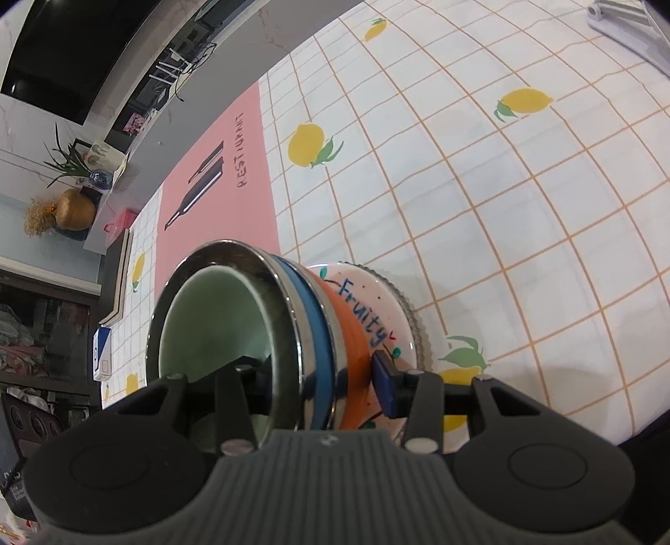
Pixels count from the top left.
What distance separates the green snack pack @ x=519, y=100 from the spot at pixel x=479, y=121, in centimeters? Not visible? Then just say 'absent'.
absent
Find the Fruity plate. Give the pixel, then the depth in centimeters. Not visible? Then just say 'absent'.
x=377, y=310, 19.2 centimeters
